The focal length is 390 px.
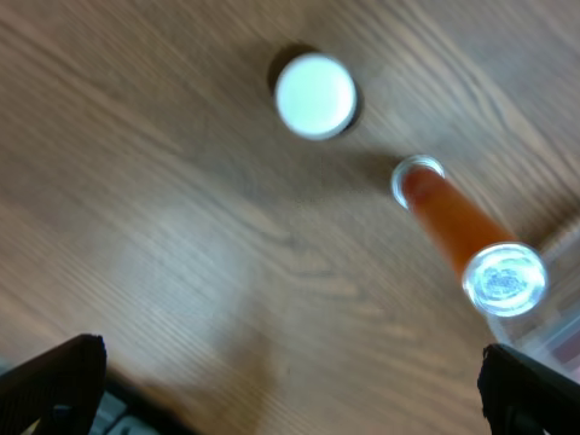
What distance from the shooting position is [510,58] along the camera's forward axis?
0.768ft

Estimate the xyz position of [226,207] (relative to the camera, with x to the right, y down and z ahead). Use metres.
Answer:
(-0.045, -0.007, 0.280)

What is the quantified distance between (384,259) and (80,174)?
0.746 feet

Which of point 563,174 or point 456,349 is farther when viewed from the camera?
point 456,349

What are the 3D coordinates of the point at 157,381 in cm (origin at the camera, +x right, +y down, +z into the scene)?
(-11.5, 14.3, 34.1)

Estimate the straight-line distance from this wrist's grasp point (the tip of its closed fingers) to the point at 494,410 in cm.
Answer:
4.8

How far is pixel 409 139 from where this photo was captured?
0.26m

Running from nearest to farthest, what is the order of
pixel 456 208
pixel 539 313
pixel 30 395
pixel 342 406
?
pixel 30 395, pixel 456 208, pixel 539 313, pixel 342 406

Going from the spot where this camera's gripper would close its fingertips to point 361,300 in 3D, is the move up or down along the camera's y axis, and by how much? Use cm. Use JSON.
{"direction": "down", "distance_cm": 2.9}

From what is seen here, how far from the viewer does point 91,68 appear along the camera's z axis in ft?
0.83

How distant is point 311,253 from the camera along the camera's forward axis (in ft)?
0.94

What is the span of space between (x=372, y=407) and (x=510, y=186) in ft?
0.69

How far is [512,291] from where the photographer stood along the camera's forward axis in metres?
0.14

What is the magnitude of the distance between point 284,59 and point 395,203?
0.393 ft

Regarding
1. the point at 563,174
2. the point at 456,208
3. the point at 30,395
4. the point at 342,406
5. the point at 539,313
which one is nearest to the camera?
the point at 30,395

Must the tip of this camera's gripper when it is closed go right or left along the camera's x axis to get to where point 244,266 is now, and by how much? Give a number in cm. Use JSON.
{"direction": "left", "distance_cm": 3.4}

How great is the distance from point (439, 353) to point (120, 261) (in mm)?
260

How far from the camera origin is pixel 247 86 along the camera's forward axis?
251 millimetres

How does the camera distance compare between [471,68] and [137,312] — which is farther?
[137,312]

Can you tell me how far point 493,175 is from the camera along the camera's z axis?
0.26m

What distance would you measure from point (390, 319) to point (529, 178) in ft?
0.46

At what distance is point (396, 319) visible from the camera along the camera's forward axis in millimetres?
301

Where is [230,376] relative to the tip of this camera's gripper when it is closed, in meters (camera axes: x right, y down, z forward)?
(-0.050, 0.101, 0.237)

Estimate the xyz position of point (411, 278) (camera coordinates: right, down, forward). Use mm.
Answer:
(89, 45, 288)

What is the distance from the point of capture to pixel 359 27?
0.23 meters

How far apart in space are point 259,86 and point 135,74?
0.08 metres

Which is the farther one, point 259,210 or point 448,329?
point 448,329
